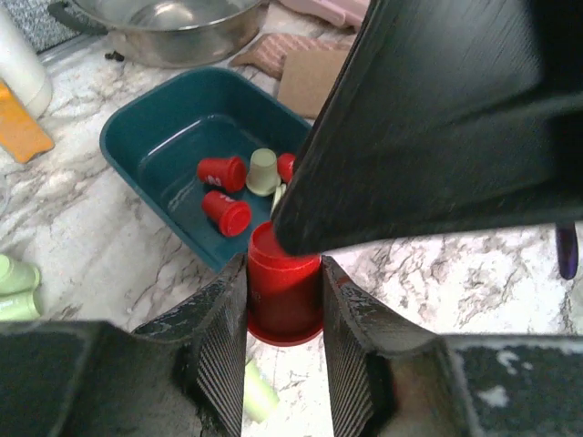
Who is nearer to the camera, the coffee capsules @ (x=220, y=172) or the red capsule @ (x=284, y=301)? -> The red capsule.
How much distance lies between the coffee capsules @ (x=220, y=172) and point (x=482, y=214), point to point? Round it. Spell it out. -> Thirty centimetres.
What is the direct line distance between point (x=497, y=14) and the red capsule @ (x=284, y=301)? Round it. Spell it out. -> Ten centimetres.
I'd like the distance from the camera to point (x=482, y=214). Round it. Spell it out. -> Eight centimetres.
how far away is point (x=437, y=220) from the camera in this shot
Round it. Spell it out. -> Nine centimetres.
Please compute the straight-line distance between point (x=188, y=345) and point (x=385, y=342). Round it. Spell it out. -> Four centimetres.
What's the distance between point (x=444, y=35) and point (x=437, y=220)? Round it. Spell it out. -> Four centimetres.
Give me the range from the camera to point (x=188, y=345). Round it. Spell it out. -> Six centimetres.
